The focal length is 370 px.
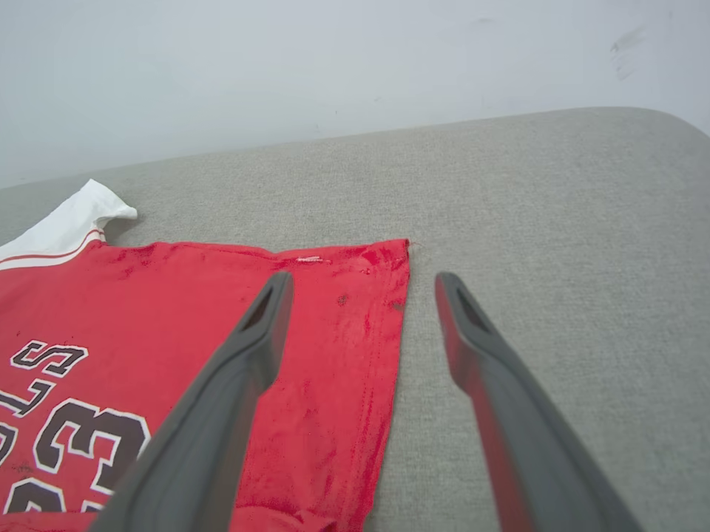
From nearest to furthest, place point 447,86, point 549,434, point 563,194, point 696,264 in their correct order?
point 549,434
point 696,264
point 563,194
point 447,86

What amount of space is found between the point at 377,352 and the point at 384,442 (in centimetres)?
5.1

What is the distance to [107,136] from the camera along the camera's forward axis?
64.1cm

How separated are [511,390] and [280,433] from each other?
161 millimetres

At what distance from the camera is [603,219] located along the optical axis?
0.27m

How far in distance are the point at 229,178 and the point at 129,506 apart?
0.40 metres

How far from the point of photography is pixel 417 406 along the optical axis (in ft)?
0.66

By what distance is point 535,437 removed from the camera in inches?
2.41

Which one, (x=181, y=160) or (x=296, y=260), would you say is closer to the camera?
(x=296, y=260)

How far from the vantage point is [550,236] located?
26.6 cm

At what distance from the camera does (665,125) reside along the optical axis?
36.2 centimetres

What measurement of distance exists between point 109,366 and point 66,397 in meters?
0.03

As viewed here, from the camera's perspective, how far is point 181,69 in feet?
1.82

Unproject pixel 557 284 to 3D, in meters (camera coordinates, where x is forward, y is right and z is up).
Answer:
(0.237, 0.135, -0.012)

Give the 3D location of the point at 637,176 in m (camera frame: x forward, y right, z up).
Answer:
(0.301, 0.245, 0.077)

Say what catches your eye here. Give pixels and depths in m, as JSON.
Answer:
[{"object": "grey table", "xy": [591, 259], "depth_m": 0.247}]

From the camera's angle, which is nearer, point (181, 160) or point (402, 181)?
point (402, 181)

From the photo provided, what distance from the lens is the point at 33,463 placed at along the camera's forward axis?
0.698ft
